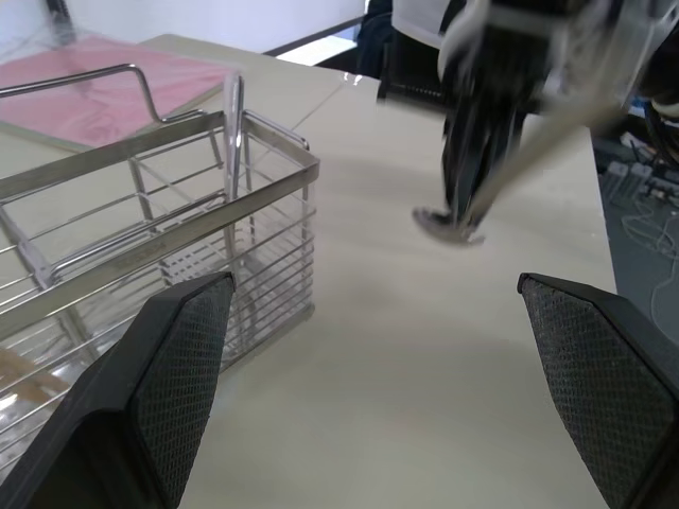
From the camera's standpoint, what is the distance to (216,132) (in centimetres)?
26.0

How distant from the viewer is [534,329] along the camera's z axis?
0.099 meters

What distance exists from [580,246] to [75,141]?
1.792 feet

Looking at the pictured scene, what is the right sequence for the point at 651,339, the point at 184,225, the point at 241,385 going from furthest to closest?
1. the point at 241,385
2. the point at 184,225
3. the point at 651,339

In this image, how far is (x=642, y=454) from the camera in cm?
6.1

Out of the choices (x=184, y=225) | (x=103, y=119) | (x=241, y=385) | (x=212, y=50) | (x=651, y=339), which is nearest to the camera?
(x=651, y=339)

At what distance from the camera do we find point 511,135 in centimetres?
19.5

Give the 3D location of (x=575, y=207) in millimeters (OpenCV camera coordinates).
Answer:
(265, -54, 470)

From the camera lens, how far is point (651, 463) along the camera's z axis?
60mm

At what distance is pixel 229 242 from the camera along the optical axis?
0.219 meters

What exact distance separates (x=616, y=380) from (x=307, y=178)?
7.11 inches

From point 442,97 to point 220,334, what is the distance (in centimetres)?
17.4

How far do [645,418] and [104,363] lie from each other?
8.1cm

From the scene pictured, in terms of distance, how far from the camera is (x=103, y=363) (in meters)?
0.064

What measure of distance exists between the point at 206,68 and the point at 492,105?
1.904 feet

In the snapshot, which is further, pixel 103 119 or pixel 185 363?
pixel 103 119

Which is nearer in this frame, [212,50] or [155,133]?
[155,133]

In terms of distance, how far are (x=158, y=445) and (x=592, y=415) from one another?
0.073m

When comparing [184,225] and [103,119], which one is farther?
[103,119]

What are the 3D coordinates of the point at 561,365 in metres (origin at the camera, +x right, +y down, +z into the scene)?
(0.045, 0.022, 0.084)

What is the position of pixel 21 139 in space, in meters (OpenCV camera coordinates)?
(-0.366, -0.134, 0.478)

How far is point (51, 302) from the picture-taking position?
0.520 ft

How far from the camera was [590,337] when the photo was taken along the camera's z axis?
7.4 cm
